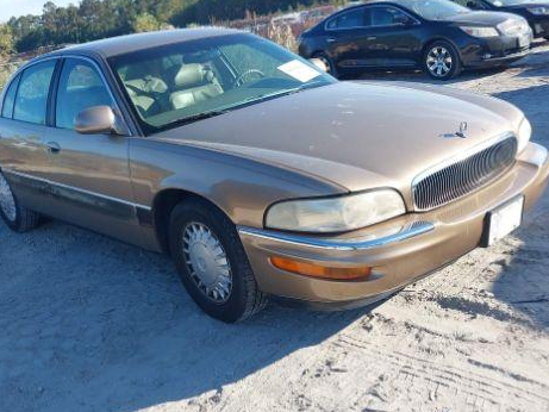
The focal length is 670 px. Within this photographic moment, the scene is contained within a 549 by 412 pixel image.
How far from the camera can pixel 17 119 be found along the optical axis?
5.60 meters

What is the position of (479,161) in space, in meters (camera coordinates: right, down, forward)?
(1.11, -0.24, 3.67)

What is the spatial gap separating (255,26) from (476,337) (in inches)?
754

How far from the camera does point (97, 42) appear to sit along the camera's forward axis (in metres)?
5.07

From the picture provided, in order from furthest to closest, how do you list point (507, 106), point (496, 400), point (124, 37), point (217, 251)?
point (124, 37)
point (507, 106)
point (217, 251)
point (496, 400)

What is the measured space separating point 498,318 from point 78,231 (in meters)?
3.94

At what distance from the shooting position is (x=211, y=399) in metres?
3.29

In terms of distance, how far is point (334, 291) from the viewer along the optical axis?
10.7 ft

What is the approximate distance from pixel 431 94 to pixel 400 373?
203 centimetres

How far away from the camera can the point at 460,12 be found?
40.3ft

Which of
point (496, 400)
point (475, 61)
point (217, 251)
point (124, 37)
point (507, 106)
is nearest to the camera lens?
point (496, 400)

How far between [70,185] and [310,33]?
31.9ft

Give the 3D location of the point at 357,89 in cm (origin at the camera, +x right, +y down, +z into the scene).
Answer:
(58, -81, 464)

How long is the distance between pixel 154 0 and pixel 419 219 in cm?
5849

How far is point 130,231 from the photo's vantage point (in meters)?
4.37

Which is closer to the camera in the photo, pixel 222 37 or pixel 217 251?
pixel 217 251

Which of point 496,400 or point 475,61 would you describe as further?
point 475,61

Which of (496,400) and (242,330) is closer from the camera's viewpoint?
(496,400)

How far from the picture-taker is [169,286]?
4602 millimetres

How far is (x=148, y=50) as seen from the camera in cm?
463

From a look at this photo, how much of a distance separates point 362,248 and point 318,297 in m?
0.35

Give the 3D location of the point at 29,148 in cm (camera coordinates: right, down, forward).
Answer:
(-200, -47, 531)

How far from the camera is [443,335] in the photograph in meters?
3.52
